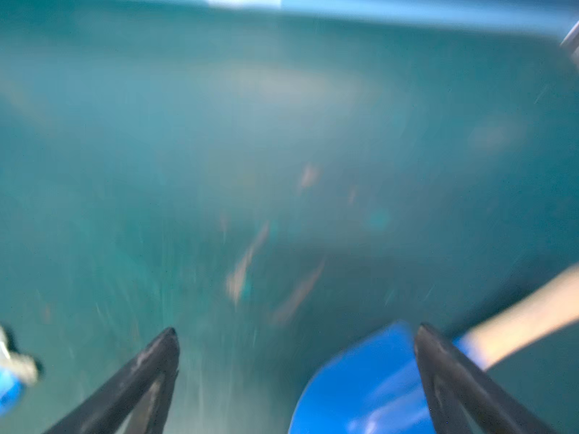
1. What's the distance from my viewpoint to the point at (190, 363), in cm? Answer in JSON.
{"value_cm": 15.7}
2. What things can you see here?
I can see a blue shovel-like object with a pale handle, part of a small blue and whitish object at the left edge, two dark gripper fingers, and a dark green surface with pale marks.
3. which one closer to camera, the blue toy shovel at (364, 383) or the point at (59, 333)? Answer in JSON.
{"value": "blue toy shovel at (364, 383)"}
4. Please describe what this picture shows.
A blurry view of a dark green surface with pale marks, where a blue shovel-like object with a pale handle lies at the lower right near two dark gripper fingers, and part of a small blue and whitish object shows at the left edge.
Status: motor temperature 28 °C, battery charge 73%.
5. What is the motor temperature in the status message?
The motor temperature is 28 °C.
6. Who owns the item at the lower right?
I can't tell who owns it from the photo.
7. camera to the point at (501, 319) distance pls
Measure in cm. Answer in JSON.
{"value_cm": 15.0}
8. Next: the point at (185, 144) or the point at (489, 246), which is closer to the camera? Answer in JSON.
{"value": "point at (489, 246)"}
